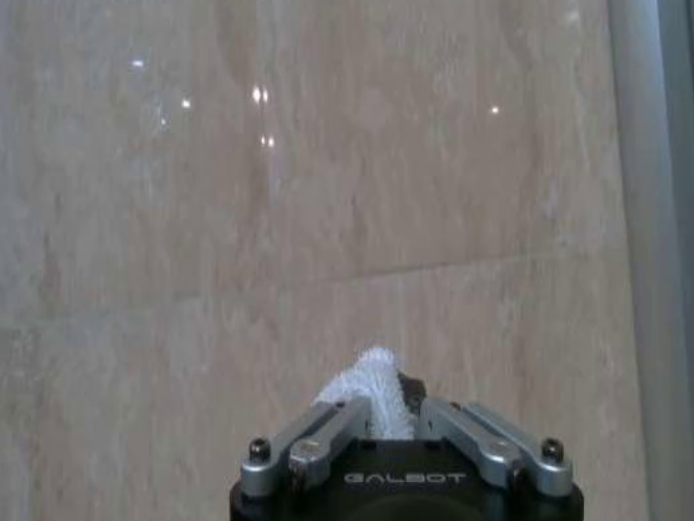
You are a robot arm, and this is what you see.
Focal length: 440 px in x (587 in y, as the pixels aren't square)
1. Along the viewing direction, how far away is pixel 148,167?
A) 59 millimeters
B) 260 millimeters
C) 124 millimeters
B
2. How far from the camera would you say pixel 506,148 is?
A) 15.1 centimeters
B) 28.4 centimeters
B
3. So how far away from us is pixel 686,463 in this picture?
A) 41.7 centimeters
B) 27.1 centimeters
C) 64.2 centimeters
B
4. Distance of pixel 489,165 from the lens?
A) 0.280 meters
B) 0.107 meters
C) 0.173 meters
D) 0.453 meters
A
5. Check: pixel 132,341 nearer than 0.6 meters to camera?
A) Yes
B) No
A
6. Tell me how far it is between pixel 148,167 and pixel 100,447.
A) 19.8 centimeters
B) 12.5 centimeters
B
